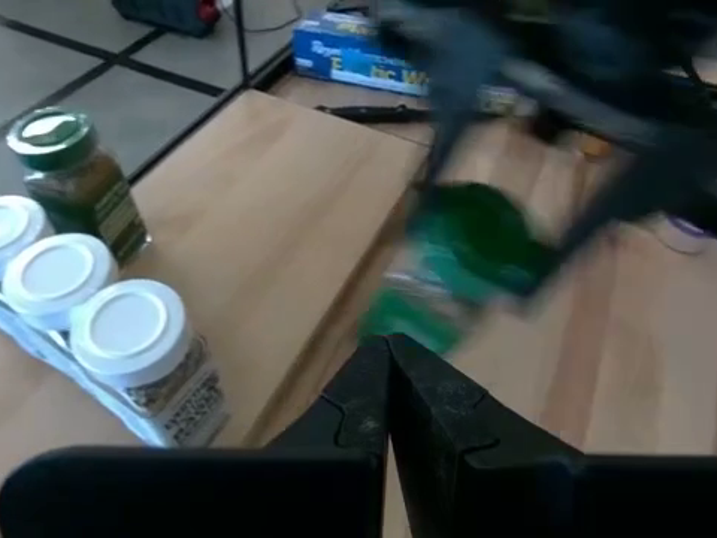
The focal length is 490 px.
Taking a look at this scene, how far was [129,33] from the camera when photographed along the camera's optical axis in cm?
222.9

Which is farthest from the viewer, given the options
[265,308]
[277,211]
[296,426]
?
[277,211]

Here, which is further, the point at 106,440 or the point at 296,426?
the point at 106,440

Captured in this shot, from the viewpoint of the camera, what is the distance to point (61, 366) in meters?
0.253

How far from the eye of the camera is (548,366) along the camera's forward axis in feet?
1.181

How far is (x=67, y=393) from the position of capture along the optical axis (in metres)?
0.279

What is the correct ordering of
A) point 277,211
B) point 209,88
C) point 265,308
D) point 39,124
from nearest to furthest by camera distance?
point 39,124, point 265,308, point 277,211, point 209,88

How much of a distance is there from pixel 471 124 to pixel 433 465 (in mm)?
134

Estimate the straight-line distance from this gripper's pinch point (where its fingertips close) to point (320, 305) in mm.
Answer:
220

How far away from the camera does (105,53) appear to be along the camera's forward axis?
2.111m

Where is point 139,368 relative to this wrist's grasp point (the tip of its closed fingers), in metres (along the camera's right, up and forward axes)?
(-0.087, -0.018, 0.068)

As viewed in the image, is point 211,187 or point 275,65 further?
point 275,65

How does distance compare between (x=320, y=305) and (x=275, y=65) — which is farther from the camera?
(x=275, y=65)

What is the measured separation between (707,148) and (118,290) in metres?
0.217

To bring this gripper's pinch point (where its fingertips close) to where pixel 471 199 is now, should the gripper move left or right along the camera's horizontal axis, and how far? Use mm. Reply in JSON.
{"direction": "right", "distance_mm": 36}

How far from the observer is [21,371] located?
286mm

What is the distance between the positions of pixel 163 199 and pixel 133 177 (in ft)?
0.207

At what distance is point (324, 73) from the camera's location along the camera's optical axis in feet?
1.885

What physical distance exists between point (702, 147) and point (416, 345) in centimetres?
12.3

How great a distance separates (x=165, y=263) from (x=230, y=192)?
0.084 meters

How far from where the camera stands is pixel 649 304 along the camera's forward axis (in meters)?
0.401

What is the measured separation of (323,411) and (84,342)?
151 mm

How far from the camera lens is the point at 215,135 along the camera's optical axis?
436 mm

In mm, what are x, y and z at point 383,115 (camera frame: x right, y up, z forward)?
(26, 170, 539)

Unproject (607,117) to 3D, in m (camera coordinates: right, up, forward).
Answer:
(0.089, 0.055, 0.178)

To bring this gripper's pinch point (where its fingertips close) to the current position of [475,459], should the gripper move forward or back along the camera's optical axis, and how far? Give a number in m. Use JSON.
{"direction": "back", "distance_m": 0.053}

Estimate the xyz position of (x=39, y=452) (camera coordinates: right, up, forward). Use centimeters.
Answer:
(-18.0, -10.3, 26.0)
